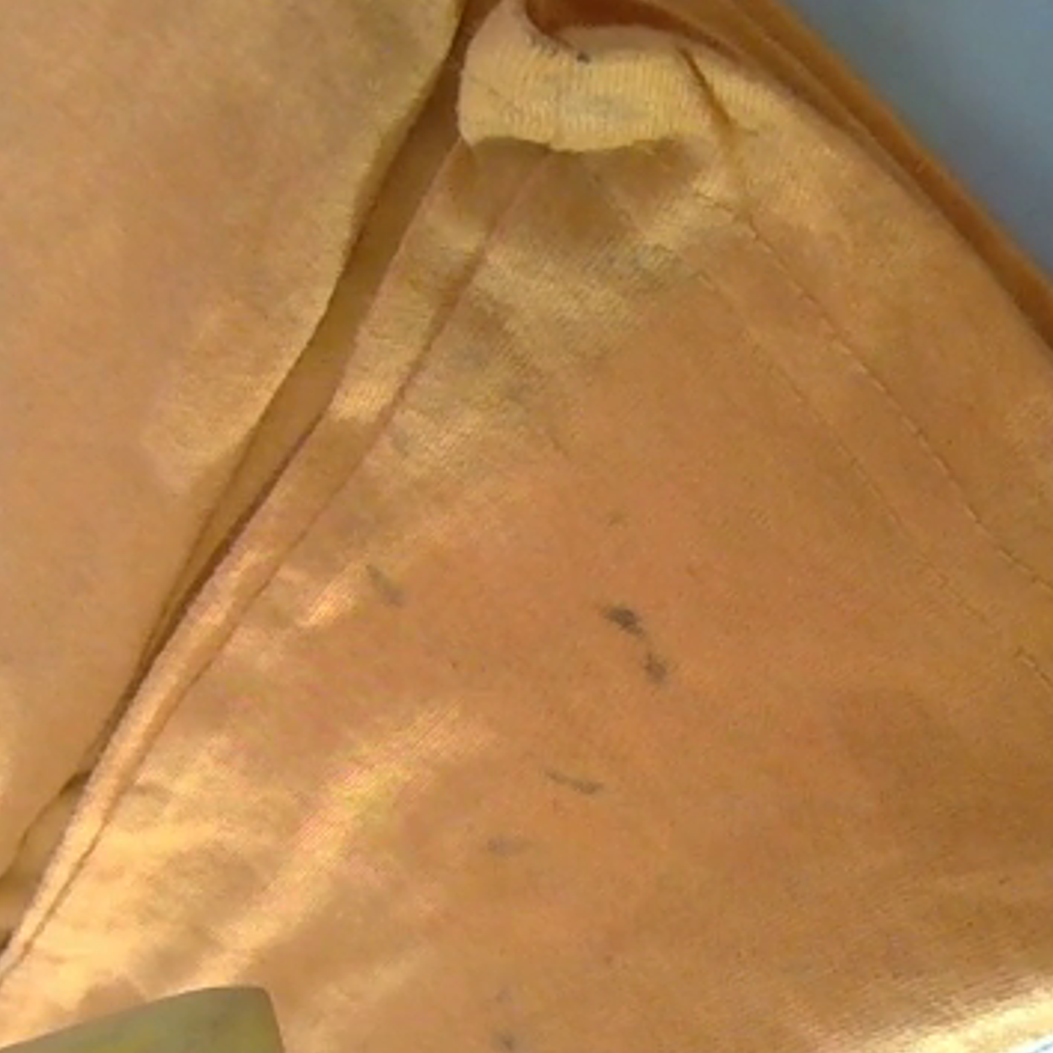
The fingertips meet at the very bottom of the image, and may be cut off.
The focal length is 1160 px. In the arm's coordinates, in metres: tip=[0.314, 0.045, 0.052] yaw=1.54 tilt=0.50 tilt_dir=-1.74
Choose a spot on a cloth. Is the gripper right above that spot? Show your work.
Cloth: pixel (429, 516)
Going straight down, the gripper lands at: (865, 817)
Offset right in the image ≈ -0.057 m
Offset up in the image ≈ 0.026 m
Image right, in the arm's axes = (cos(yaw), sin(yaw)) = (cos(1.54), sin(1.54)) = (0.031, 1.000)
Image up, in the arm's axes = (-sin(yaw), cos(yaw)) = (-1.000, 0.031)
Move = offset right · image right + offset up · image up = -0.057 · (0.031, 1.000) + 0.026 · (-1.000, 0.031) = (-0.028, -0.056) m
New position = tip + move = (0.314, 0.045) + (-0.028, -0.056) = (0.286, -0.011) m
Length of the move = √((-0.028)² + (-0.056)²) = 0.063 m
Lined up (within 0.02 m)? 0.063 ≥ 0.02, so no
